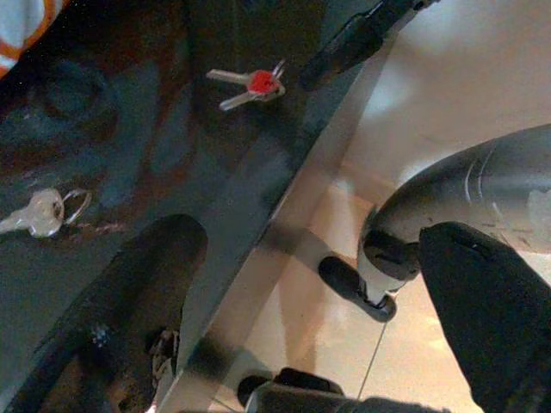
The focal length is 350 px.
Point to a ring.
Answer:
(73, 215)

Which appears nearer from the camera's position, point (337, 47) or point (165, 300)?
point (165, 300)

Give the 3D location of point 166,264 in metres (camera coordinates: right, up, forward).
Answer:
(-0.025, -0.013, 0.078)

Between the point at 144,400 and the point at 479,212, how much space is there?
0.311 meters

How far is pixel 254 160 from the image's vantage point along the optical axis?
249mm

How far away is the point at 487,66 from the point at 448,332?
1.611ft

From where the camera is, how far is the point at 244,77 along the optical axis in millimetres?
267

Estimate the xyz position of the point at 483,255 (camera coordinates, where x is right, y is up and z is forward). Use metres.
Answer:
(0.046, -0.011, 0.078)

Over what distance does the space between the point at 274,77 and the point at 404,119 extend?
1.311 ft

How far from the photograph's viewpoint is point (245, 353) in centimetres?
77.0

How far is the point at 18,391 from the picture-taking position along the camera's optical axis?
5.1 centimetres

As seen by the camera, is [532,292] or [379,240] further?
[379,240]

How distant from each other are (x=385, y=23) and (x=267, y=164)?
0.113 m

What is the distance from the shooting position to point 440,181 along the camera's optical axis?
1.145 ft

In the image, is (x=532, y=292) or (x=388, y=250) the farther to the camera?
(x=388, y=250)

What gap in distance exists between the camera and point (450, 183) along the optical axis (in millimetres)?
332

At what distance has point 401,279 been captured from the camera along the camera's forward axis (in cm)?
48.2

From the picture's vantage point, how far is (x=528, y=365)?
0.063 metres
